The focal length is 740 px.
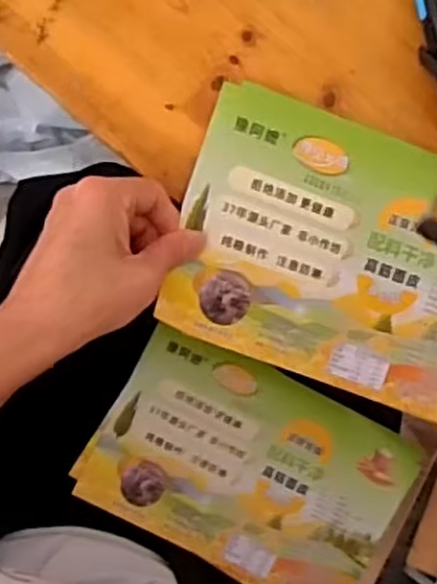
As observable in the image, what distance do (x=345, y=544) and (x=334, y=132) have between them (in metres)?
0.275

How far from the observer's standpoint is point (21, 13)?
16.92 inches

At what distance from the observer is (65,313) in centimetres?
36.6

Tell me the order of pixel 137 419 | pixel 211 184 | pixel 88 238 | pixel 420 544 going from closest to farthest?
pixel 88 238 < pixel 211 184 < pixel 137 419 < pixel 420 544

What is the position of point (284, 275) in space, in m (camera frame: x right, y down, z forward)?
(0.038, -0.009, 0.440)

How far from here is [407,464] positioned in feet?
1.731

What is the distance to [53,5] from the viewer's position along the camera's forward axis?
43.1 centimetres

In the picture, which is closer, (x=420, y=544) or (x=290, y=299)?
(x=290, y=299)

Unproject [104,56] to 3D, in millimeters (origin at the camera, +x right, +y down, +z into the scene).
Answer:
(-63, -130, 434)

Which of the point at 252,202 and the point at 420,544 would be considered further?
the point at 420,544

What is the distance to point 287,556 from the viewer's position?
1.653ft

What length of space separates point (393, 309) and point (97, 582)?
24.3 centimetres

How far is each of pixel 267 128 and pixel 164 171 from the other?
63 millimetres

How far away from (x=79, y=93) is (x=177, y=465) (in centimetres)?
24.6

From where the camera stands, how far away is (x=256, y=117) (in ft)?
1.420

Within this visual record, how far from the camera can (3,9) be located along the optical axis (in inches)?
16.88

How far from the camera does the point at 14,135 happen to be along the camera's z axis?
0.884 metres

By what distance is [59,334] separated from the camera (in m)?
0.367

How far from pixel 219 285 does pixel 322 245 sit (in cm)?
6.4

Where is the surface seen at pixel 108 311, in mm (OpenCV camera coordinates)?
(-56, 10, 377)

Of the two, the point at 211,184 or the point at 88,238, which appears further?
the point at 211,184

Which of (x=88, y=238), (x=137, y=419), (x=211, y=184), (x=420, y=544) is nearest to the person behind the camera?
(x=88, y=238)

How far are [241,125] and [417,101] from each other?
0.354 ft
